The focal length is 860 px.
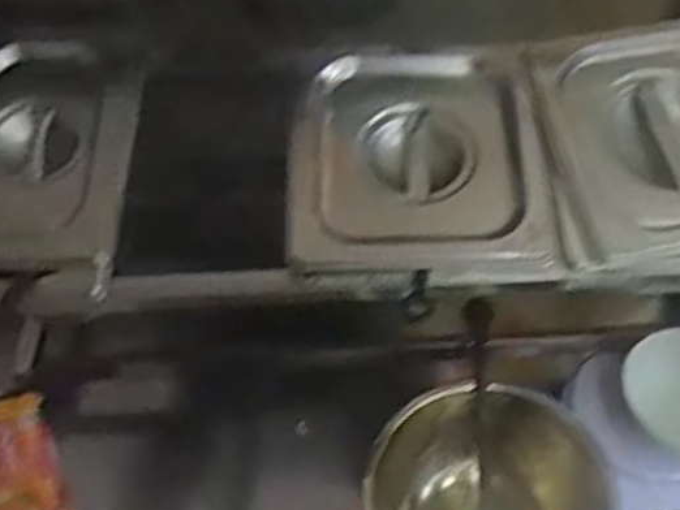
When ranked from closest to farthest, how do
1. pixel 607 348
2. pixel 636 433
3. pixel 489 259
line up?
pixel 489 259 → pixel 636 433 → pixel 607 348

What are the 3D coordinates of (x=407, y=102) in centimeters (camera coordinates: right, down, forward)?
(4.5, -10.1, 56.7)

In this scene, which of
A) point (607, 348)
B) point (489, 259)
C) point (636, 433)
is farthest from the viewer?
point (607, 348)

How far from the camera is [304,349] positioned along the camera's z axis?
69.6 cm

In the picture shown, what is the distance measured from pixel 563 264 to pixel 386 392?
267 mm

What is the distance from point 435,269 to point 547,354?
0.230m

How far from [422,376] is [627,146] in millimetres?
268

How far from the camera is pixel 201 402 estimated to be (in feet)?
2.441

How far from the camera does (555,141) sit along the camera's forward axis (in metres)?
0.556

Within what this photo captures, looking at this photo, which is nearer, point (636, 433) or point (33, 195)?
point (33, 195)

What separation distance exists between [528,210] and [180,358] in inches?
12.46

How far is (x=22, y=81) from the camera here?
57.2cm

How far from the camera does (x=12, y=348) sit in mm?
667

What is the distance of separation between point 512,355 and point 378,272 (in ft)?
0.731

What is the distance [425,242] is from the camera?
0.513 metres

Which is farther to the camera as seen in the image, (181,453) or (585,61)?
(181,453)

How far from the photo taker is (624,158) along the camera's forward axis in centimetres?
54.4

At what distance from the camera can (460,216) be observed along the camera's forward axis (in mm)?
527

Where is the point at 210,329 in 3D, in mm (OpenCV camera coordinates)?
(-96, 57, 673)

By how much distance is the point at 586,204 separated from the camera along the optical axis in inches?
21.10

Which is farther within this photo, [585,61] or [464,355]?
[464,355]

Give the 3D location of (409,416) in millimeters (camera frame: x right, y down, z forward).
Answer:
(51, 117, 618)

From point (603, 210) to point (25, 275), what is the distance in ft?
1.141
